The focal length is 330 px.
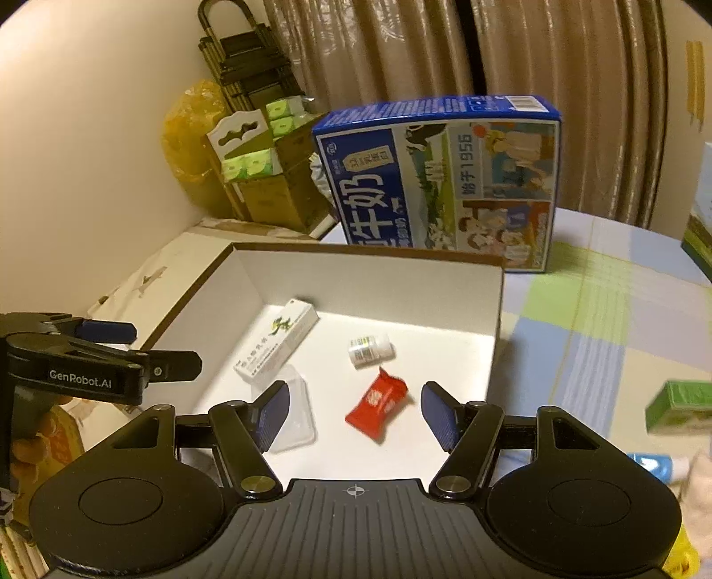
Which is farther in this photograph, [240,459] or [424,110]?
[424,110]

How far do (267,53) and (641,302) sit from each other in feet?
6.614

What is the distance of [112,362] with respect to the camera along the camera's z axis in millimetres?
126

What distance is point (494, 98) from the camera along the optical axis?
31.4cm

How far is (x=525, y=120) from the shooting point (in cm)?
27.0

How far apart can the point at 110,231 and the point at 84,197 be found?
0.222 meters

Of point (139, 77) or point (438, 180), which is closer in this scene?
point (438, 180)

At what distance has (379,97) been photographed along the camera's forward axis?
55.92 inches

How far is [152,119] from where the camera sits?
1.159 meters

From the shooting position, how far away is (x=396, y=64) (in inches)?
48.12

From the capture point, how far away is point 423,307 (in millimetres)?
370

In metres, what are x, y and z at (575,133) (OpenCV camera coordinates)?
(0.902, -0.713, 1.010)

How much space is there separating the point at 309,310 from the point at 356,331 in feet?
0.219

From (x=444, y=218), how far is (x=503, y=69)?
113.2 cm

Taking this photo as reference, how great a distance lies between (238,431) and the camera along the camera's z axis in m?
0.077

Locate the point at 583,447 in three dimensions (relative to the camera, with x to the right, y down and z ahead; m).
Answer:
(0.058, 0.035, 0.064)

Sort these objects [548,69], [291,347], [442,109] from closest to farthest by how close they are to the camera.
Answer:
1. [442,109]
2. [291,347]
3. [548,69]
